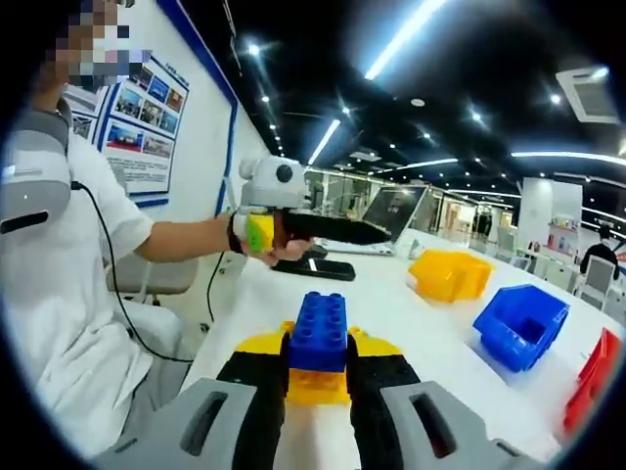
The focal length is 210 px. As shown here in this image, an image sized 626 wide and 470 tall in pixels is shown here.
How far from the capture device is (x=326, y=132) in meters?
4.467

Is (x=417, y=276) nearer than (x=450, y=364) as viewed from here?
No

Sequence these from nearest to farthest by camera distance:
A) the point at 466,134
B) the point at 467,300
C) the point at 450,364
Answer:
the point at 450,364
the point at 467,300
the point at 466,134

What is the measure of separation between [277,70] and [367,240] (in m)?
3.334

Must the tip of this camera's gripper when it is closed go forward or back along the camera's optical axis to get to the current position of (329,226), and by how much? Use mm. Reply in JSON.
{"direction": "forward", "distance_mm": 95}

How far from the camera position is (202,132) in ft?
6.635

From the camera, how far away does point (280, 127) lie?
453.2cm

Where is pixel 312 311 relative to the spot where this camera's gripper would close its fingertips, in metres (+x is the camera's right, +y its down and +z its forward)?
(-0.014, -0.006, 0.001)

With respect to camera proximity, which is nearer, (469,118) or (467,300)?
(467,300)

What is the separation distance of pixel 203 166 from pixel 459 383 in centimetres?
290.1

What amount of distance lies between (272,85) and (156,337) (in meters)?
3.740

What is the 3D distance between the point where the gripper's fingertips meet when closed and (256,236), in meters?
0.094

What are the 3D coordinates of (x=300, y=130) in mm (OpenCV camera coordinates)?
(-403, -2620, 4605)

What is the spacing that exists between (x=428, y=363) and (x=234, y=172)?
12.979ft

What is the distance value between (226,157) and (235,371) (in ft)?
11.736

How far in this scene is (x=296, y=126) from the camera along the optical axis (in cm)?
445.4

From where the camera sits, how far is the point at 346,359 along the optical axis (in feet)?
0.312

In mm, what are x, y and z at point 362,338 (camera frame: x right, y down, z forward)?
(25, 55, 101)

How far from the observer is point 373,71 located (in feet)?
6.094

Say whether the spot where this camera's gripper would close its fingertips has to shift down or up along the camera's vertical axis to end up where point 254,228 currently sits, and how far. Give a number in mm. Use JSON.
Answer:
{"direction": "up", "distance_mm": 63}

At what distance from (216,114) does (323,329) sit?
309.2cm

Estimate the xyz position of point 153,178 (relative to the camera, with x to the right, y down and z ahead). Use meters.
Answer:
(-1.404, -0.499, 1.300)

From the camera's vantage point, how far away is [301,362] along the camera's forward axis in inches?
3.79

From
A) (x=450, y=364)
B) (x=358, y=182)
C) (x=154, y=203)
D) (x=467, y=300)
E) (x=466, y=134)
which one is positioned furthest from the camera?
(x=358, y=182)

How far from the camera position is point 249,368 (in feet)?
0.215

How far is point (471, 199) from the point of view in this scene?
14.311 ft

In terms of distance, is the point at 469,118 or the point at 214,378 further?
the point at 469,118
